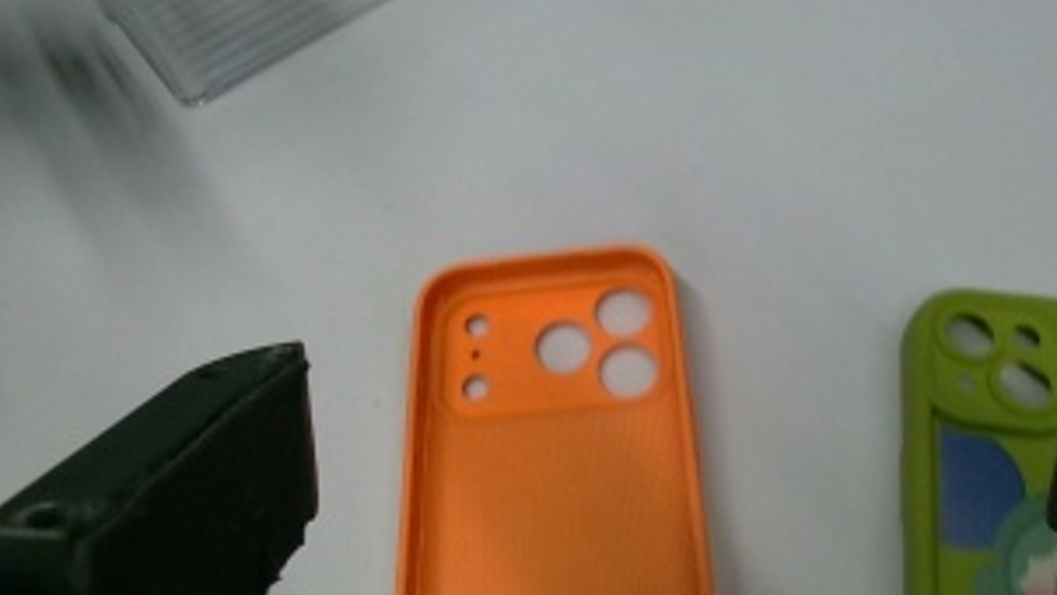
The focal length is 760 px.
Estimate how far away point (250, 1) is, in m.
0.333
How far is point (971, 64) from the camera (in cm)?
26.6
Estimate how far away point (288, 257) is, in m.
0.255
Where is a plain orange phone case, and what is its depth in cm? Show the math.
Position in the image: (558, 505)
Endpoints: (407, 490), (701, 490)
Size in the image = 701 - 407 = 294 px
Physical size ≈ 7.8 cm
Distance = focal length × physical size / size in the image = 760 × 7.8 / 294 = 20.2 cm
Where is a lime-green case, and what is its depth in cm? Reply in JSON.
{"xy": [1013, 537], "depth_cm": 17.3}
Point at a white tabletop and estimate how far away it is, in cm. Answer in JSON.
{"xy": [915, 103], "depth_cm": 26.0}
